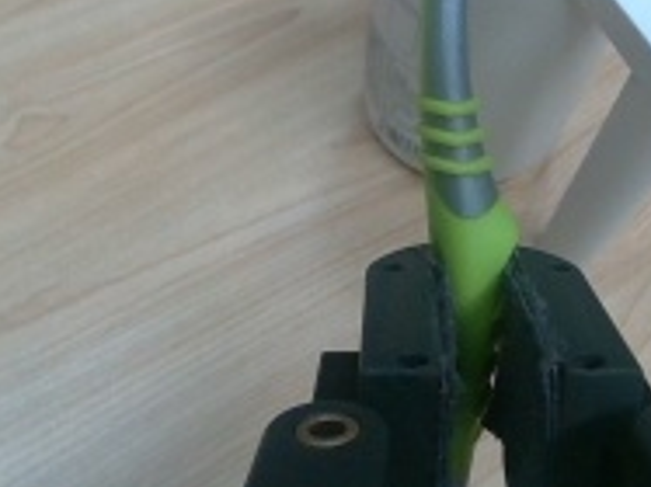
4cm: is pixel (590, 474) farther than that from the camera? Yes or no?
yes

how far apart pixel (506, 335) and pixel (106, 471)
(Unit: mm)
It's about 145mm.

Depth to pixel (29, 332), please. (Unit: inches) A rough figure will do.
The depth is 9in.

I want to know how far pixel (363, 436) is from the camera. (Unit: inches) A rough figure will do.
3in or so.

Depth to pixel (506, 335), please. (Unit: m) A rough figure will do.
Pixel (506, 335) sits about 0.10m away.

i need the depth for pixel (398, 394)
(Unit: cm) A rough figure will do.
Roughly 8cm from the viewpoint.

